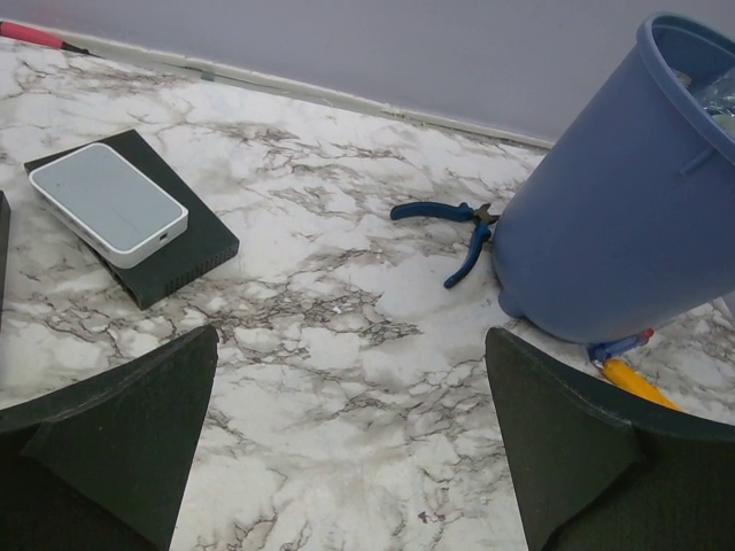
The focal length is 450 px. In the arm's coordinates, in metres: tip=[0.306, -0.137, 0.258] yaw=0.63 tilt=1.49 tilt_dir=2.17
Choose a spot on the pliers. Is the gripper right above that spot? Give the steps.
Pliers: at (463, 212)
Spot straight below the gripper: (245, 480)
Error right in the image: about 0.210 m
Error up in the image: about 0.317 m
Image right, in the arm's axes = (cos(yaw), sin(yaw)) = (cos(0.63), sin(0.63)) = (0.808, 0.589)
Image up, in the arm's axes = (-sin(yaw), cos(yaw)) = (-0.589, 0.808)
Move = error right * image right + error up * image up = 0.210 * (0.808, 0.589) + 0.317 * (-0.589, 0.808) = (-0.017, 0.380) m
Target = tip + move = (0.306, -0.137) + (-0.017, 0.380) = (0.289, 0.243) m
Length of the move = sqrt((-0.017)^2 + 0.380^2) = 0.380 m
Lined up (within 0.02 m)? 0.380 >= 0.02, so no
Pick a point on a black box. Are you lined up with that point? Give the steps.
Black box: at (208, 243)
Spot straight below the gripper: (245, 480)
Error right in the image: about -0.066 m
Error up in the image: about 0.184 m
Image right, in the arm's axes = (cos(yaw), sin(yaw)) = (cos(0.63), sin(0.63)) = (0.808, 0.589)
Image up, in the arm's axes = (-sin(yaw), cos(yaw)) = (-0.589, 0.808)
Move = error right * image right + error up * image up = -0.066 * (0.808, 0.589) + 0.184 * (-0.589, 0.808) = (-0.162, 0.110) m
Target = tip + move = (0.306, -0.137) + (-0.162, 0.110) = (0.144, -0.027) m
Length of the move = sqrt((-0.162)^2 + 0.110^2) = 0.196 m
Lined up (within 0.02 m)? 0.196 >= 0.02, so no
